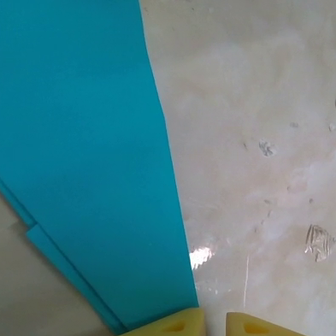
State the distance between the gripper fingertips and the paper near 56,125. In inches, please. 2.6 inches
